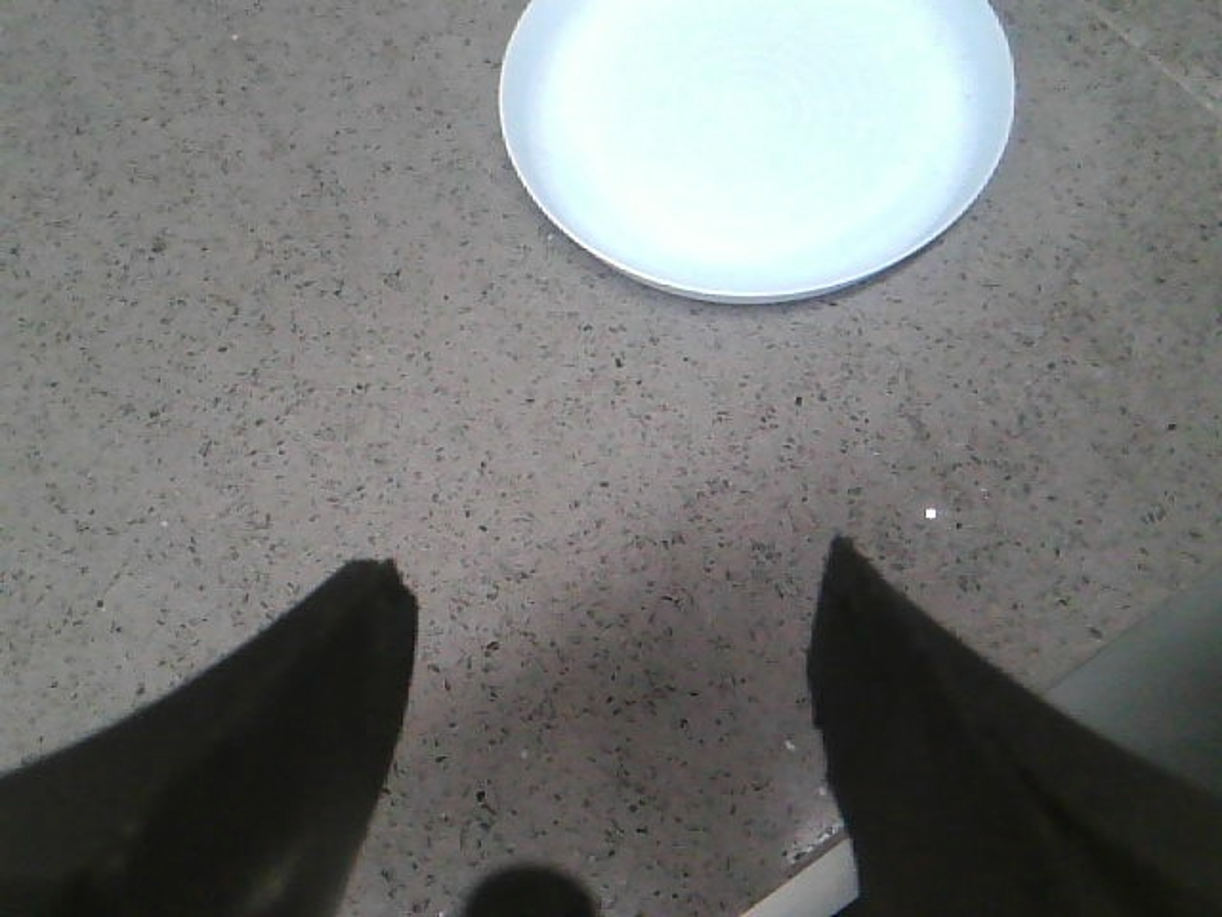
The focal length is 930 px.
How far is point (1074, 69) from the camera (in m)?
0.355
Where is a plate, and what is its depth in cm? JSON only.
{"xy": [739, 151], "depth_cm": 34.9}
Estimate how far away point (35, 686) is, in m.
0.293
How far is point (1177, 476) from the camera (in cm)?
29.1
